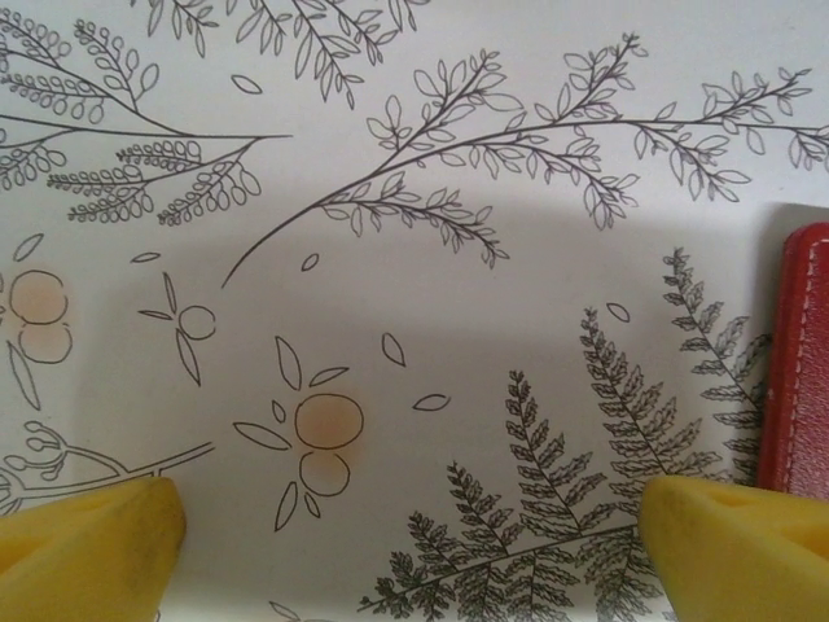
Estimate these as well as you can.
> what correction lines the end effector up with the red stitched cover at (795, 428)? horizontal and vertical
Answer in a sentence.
Centering the claw on the red stitched cover means moving it 2.7 in right and 0.5 in up.
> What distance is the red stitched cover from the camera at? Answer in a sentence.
The camera is separated from the red stitched cover by 3.6 in.
